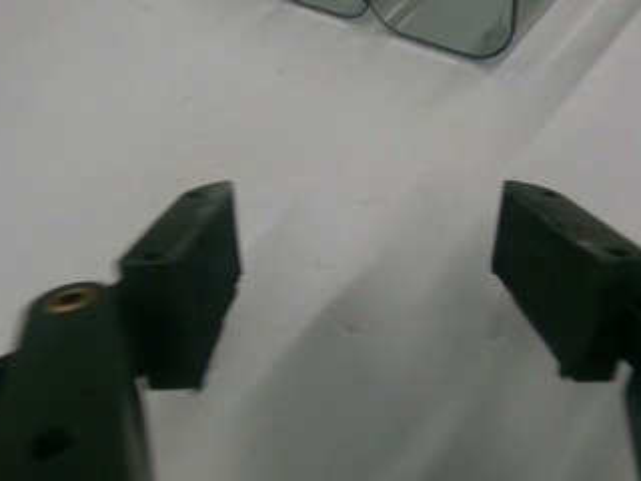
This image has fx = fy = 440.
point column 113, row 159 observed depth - 182 mm
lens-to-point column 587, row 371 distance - 74 mm
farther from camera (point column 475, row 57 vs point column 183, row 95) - Point column 183, row 95
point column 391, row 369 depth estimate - 109 mm
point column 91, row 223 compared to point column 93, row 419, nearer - Point column 93, row 419
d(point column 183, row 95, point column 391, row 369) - 146 mm
